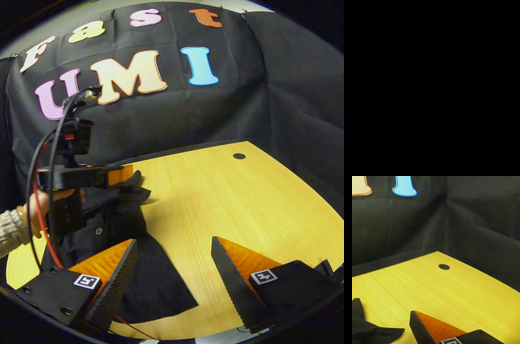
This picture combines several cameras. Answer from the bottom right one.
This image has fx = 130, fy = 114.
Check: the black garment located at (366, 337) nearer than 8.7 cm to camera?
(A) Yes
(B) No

B

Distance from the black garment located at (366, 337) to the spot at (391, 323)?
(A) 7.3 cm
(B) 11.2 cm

A

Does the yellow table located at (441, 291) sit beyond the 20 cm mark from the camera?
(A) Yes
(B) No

A

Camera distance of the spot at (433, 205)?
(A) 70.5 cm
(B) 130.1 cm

A

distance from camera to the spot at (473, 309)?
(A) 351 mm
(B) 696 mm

A

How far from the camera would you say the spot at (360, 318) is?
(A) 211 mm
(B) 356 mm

A

